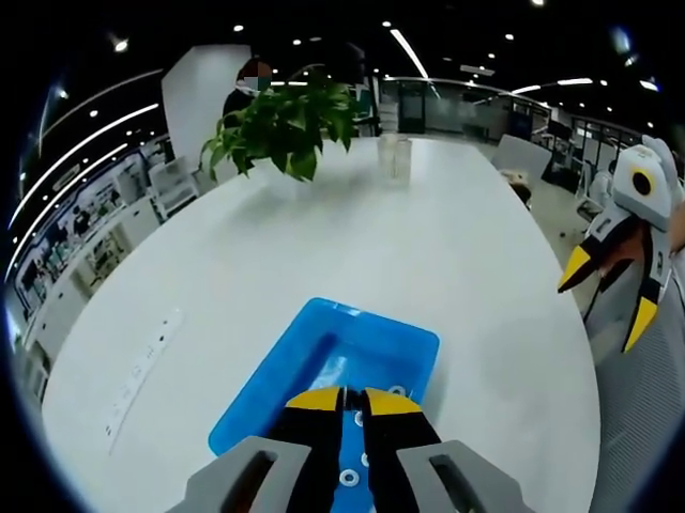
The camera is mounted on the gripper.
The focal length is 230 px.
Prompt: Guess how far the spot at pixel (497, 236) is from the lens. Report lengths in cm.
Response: 35.9 cm

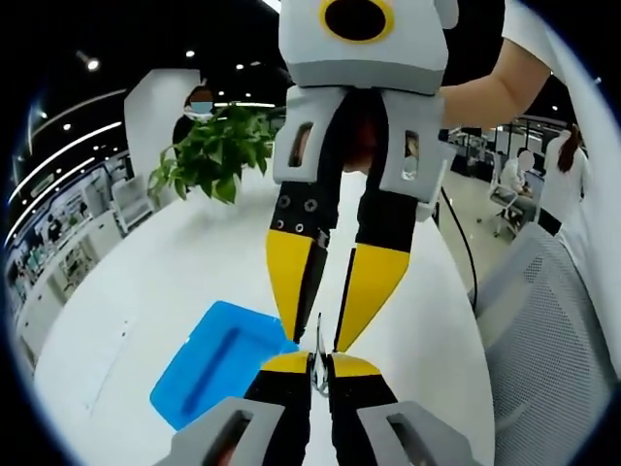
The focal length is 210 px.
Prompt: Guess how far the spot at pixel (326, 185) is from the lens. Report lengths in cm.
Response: 8.2 cm

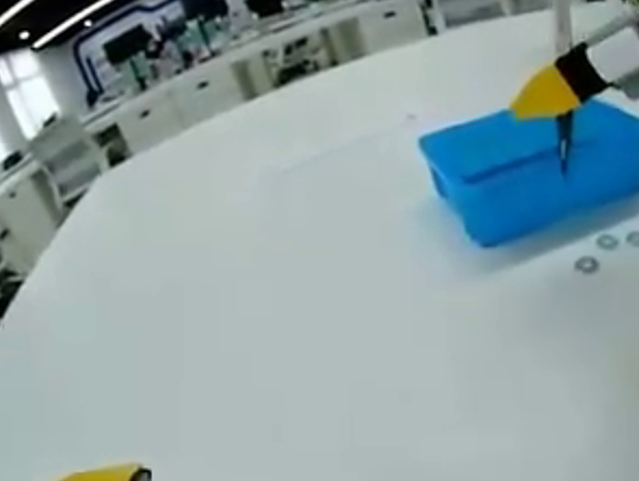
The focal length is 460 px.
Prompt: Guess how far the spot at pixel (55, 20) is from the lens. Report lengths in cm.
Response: 480.9 cm

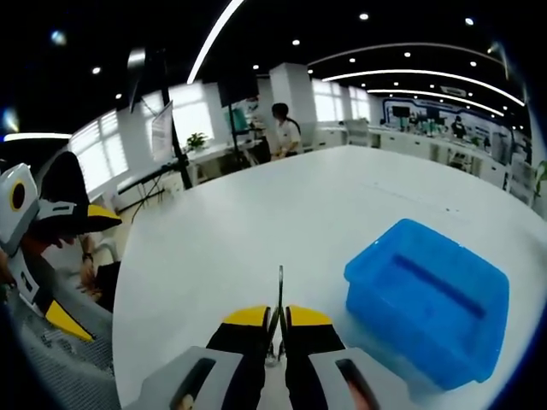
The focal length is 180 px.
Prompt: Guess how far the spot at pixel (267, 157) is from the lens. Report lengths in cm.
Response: 231.1 cm

